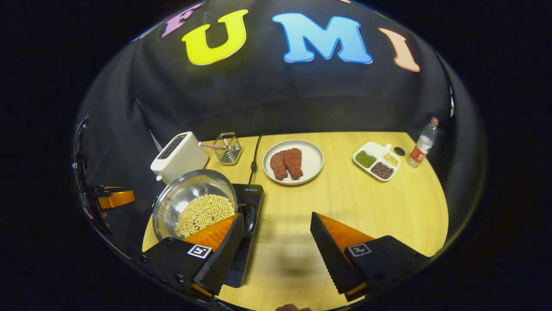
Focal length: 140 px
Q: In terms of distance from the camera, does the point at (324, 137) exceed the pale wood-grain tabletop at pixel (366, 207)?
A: Yes
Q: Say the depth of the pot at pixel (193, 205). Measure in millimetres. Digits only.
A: 320
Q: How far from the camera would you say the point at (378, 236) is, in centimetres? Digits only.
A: 22.8
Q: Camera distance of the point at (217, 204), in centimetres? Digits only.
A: 31.7
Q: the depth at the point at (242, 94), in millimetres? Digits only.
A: 512
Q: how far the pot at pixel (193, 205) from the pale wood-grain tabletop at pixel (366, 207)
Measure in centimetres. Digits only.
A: 48.5
